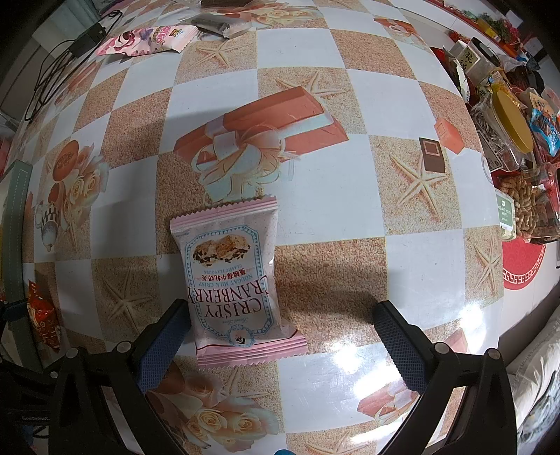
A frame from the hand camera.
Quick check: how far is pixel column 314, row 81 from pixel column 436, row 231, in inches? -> 4.4 in.
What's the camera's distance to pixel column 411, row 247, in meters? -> 0.097 m.
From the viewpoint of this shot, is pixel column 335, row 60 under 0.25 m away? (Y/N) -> Y.
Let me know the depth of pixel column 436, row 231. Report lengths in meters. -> 0.097 m.
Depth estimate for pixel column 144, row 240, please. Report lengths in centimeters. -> 9.9 cm.
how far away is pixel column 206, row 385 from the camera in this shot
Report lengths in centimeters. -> 9.3 cm.
